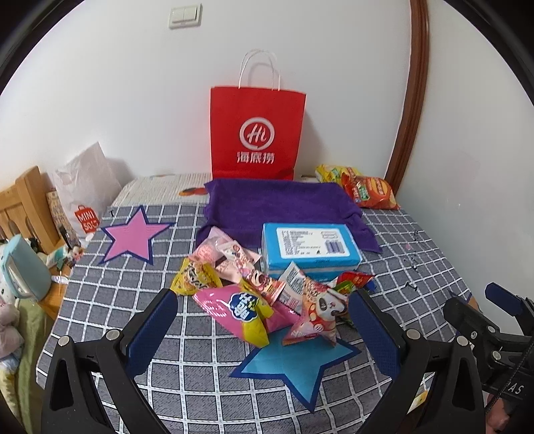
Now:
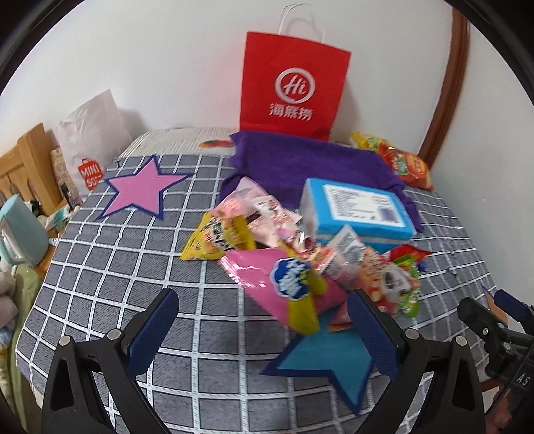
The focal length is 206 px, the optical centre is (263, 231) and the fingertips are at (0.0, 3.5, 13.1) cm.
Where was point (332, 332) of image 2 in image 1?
[285, 345]
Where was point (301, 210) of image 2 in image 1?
[262, 249]
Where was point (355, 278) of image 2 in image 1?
[302, 303]
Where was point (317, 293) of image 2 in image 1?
[266, 316]
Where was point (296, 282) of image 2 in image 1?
[245, 309]
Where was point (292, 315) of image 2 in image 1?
[246, 332]
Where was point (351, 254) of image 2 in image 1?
[296, 285]
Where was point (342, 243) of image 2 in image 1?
[289, 276]
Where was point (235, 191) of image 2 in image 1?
[207, 239]
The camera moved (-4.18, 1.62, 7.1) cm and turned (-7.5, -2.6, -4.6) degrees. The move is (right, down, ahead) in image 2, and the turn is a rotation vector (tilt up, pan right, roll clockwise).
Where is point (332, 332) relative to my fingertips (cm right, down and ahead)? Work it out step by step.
Same point in image 1: (285, 345)
Lens distortion: too large to triangulate
Depth ≈ 18.3 cm
Right of the camera ≈ 7.0 cm
Down from the camera ≈ 10.2 cm
Offset = (right, down, depth) - fingertips = (7.0, 10.2, 18.3) - (0.0, 3.5, 13.1) = (7.0, 6.7, 5.2) cm
Between the fingers? no
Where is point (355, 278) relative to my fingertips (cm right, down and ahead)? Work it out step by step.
Same point in image 1: (302, 303)
Lens distortion: too large to triangulate
Depth ≈ 19.8 cm
Right of the camera ≈ 9.8 cm
Down from the camera ≈ 4.9 cm
Offset = (right, down, depth) - fingertips = (9.8, 4.9, 19.8) - (0.0, 3.5, 13.1) = (9.8, 1.4, 6.7) cm
Between the fingers? no
